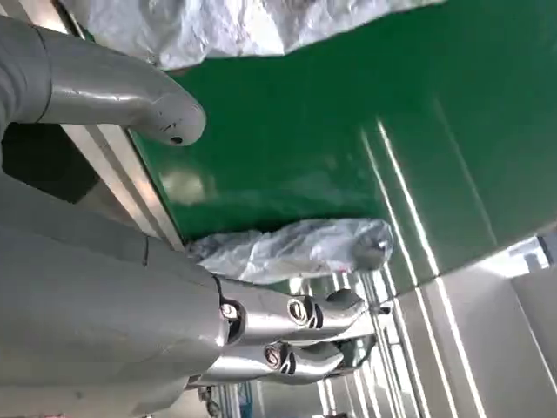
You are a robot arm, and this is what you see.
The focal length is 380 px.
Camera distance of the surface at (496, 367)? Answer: 2.872 m
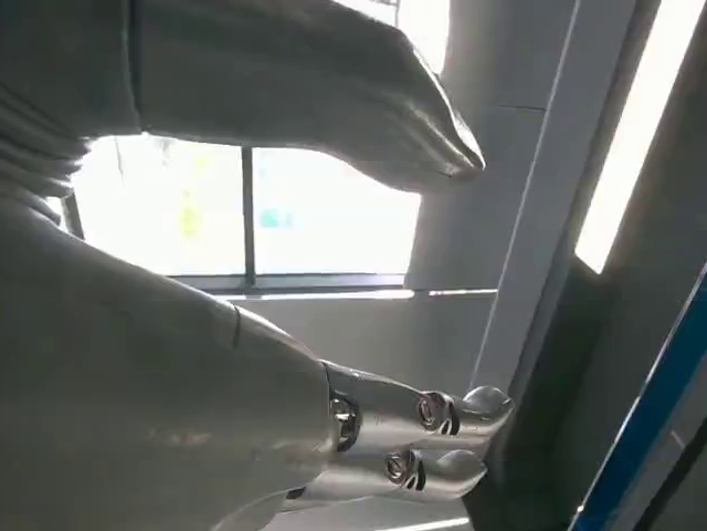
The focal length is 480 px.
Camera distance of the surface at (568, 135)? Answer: 2.827 m
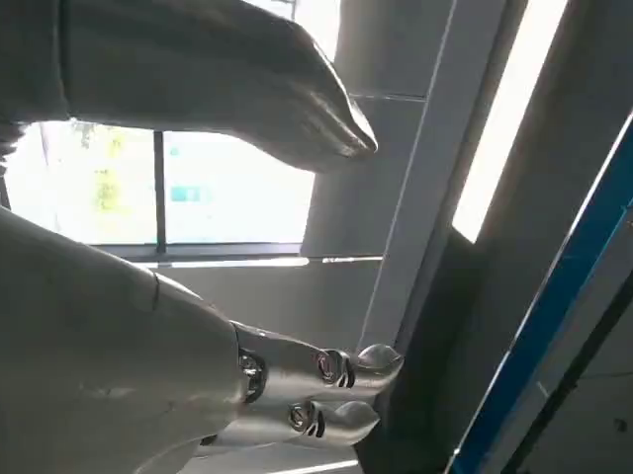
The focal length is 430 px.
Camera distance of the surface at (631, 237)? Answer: 2.015 m
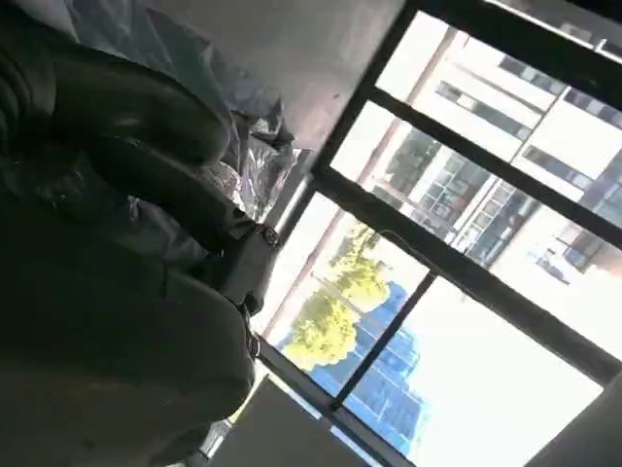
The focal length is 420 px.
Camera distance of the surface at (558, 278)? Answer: 2.425 m
